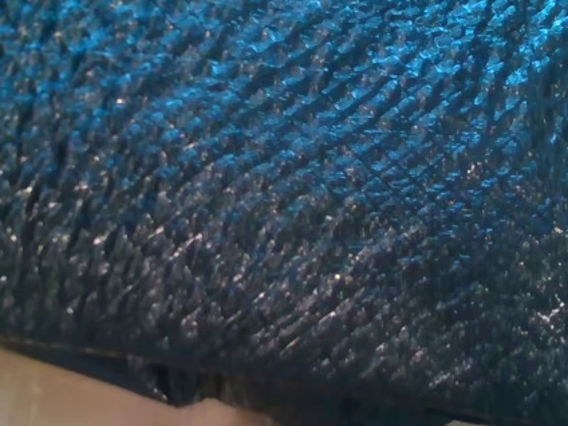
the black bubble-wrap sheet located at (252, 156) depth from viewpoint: 25.2 cm
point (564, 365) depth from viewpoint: 24.6 cm
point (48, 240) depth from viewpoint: 23.6 cm
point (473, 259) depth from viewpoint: 25.1 cm
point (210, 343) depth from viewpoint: 23.1 cm
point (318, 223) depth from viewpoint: 24.5 cm
